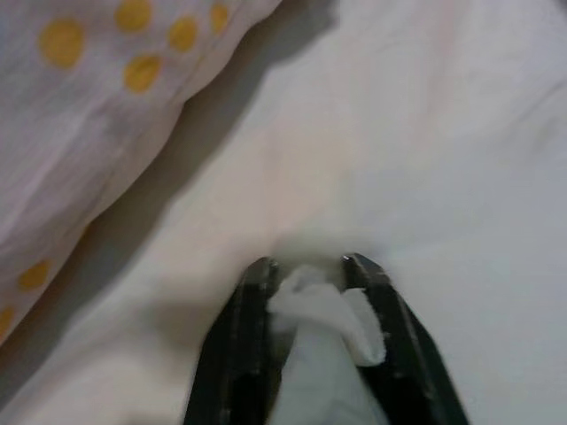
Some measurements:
Q: distance the crumpled white tissue at (323, 345) and the surface at (314, 43)
a) 0.982 meters
b) 0.475 meters
c) 0.229 meters
d) 0.111 meters
A: d
Q: Where along the depth axis is the crumpled white tissue at (323, 345), counting from the camera?
a) 0.073 meters
b) 0.145 meters
A: a
Q: In this picture, how far from the camera is the surface at (209, 173)?
a) 0.073 meters
b) 0.127 meters
A: b
Q: Depth reading at the surface at (259, 316)?
a) 0.076 meters
b) 0.048 meters
A: a
Q: Depth-wise, the surface at (415, 198) or the surface at (271, 302): which comes first?
a) the surface at (415, 198)
b) the surface at (271, 302)
A: b
